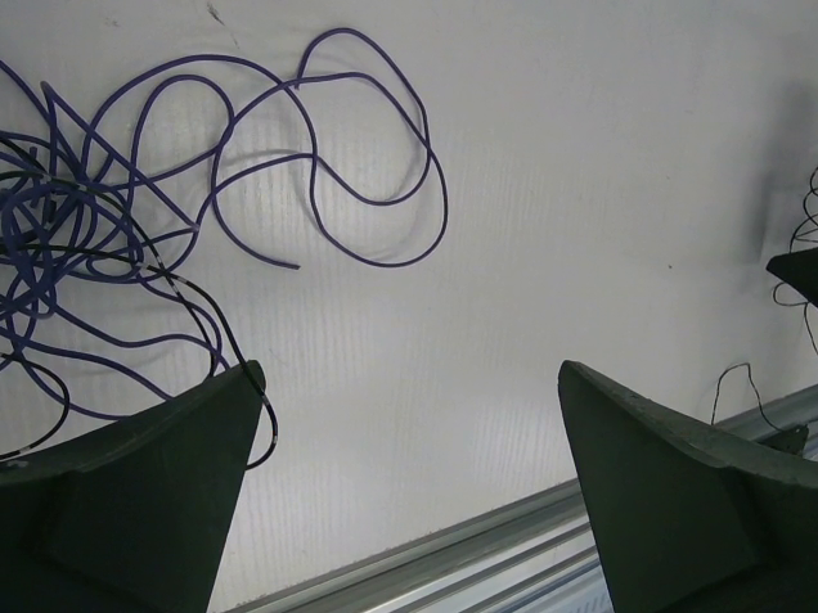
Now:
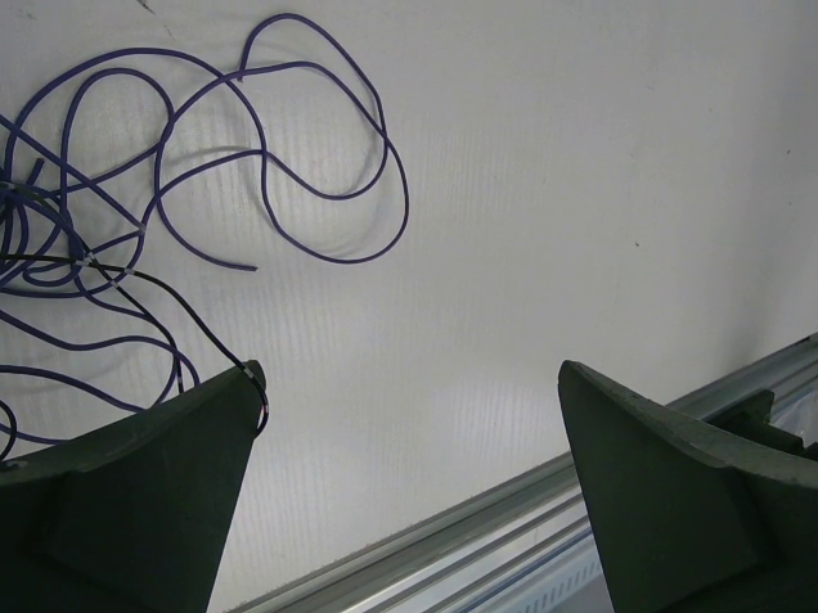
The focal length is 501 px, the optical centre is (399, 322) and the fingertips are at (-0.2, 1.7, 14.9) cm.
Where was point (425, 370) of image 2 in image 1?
[453, 378]
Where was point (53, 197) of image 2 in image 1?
[119, 192]
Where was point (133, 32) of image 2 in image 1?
[202, 41]
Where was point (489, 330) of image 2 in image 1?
[517, 343]
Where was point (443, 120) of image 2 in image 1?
[484, 133]
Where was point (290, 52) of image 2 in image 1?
[343, 63]
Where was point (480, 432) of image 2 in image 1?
[504, 444]
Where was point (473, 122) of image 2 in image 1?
[514, 137]
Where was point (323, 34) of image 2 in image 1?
[375, 47]
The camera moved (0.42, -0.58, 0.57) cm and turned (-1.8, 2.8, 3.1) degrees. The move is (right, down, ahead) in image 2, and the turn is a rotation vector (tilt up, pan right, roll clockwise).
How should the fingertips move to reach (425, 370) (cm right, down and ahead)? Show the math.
Match in image 1: (453, 378)
Lens distortion: small, but there's too little parallax to triangulate reliably
Depth ≈ 28.6 cm
Right of the camera = (x − centre x) × depth / focal length = (425 − 399) × 28.6 / 501 = 1.5 cm
Down from the camera = (y − centre y) × depth / focal length = (370 − 322) × 28.6 / 501 = 2.7 cm
From the fingertips = (right, down, depth) − fingertips = (1.5, 2.7, 28.6) − (-0.2, 1.7, 14.9) = (1.7, 1.0, 13.7) cm
If I closed now, would that point be between the fingertips? no
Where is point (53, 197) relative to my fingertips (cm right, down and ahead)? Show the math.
Match in image 1: (119, 192)
Lens distortion: small
Corrected for the turn = (119, 192) rotated by (1.8, -2.8, -3.1) degrees = (76, 188)
Disparity in x = 76 − 53 = 23 px
Pixels from centre = 76 − 399 = -323 px
Depth = (focal length × move right − pixels from centre × move ahead) / disparity = (501 × 0.42 − (-323) × 0.57) / 23 = (210.42 − (-184.11)) / 23 = 394.53 / 23 = 17.2 cm
Right of the camera = (x − centre x) × depth / focal length = (53 − 399) × 17.2 / 501 = -11.9 cm
Down from the camera = (y − centre y) × depth / focal length = (197 − 322) × 17.2 / 501 = -4.3 cm
From the fingertips = (right, down, depth) − fingertips = (-11.9, -4.3, 17.2) − (-0.2, 1.7, 14.9) = (-11.7, -6.0, 2.3) cm
If I closed now, would that point be between the fingertips? no
